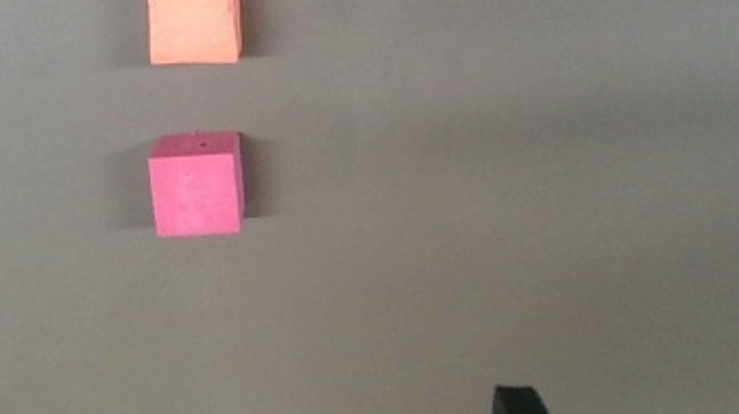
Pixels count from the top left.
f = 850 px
> Gust hitting the red-pink cube at 195,168 on its outward-facing side: would it move left or right in the photo?
Right.
> To slide the small matte orange foam-like cube at 195,1 away from the centre of the photo, which side of it should I push, right or left?
Right.
